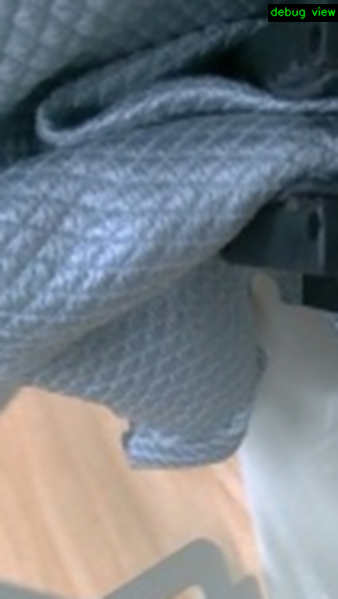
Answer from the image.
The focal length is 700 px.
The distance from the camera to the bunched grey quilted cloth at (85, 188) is 0.08 m.
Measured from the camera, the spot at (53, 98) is 0.09 m away.
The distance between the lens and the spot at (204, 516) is 0.18 m.
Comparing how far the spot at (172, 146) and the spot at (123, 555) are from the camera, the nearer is the spot at (172, 146).
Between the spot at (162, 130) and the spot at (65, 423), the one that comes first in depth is the spot at (162, 130).
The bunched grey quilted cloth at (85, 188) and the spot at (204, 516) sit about 0.12 m from each other.
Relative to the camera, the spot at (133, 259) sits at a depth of 0.08 m.
